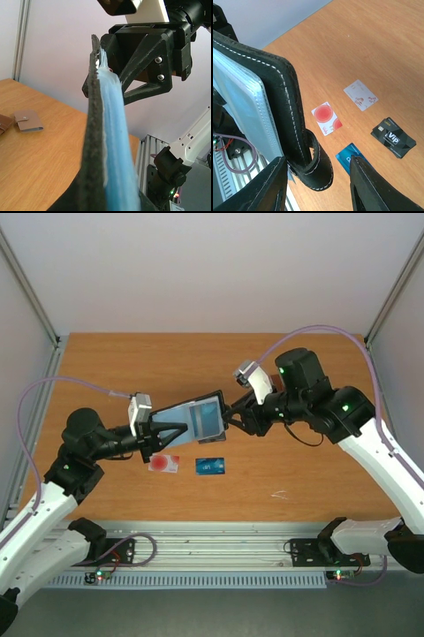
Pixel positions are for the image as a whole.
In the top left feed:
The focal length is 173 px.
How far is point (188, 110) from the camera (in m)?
0.724
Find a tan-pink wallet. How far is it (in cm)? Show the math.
Location: (28, 121)
Opposite edges: (15, 122), (39, 119)
Span in the image = sqrt((39 - 15)^2 + (122 - 119)^2) = 24 px
Actual span ≈ 7.9 cm
Distance from the camera = focal length * actual span / span in the image = 173 * 7.9 / 24 = 56.9 cm
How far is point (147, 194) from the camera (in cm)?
50.5
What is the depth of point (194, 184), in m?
0.608
